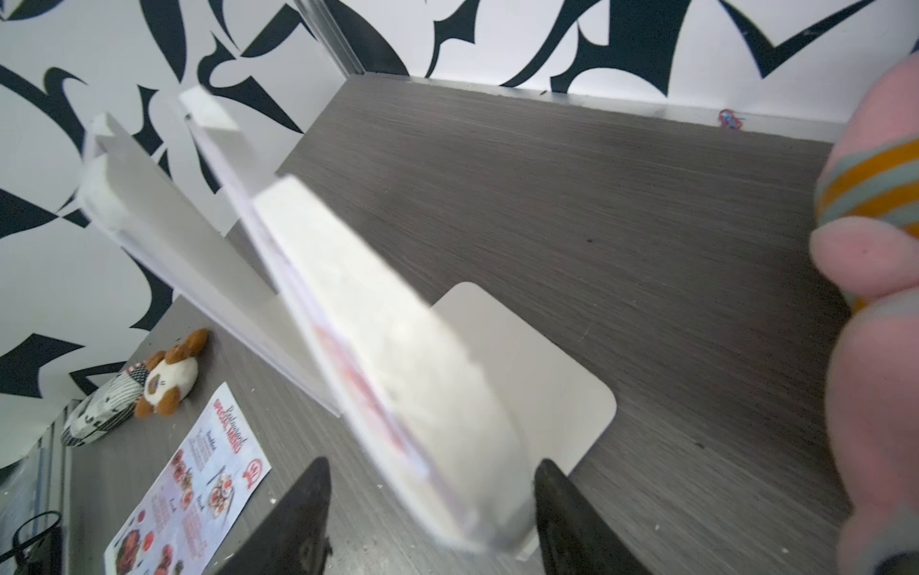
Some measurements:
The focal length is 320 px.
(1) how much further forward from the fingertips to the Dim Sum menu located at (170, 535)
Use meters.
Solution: ~0.120m
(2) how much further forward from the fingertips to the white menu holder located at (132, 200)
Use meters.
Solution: ~0.073m
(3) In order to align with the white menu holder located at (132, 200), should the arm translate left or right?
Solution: left
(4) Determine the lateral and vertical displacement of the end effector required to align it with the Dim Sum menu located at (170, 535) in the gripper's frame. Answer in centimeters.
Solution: 27.3cm to the left, 26.0cm down
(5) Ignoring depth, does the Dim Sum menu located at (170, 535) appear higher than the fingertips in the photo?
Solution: no
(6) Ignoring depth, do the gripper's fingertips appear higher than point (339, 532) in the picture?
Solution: yes
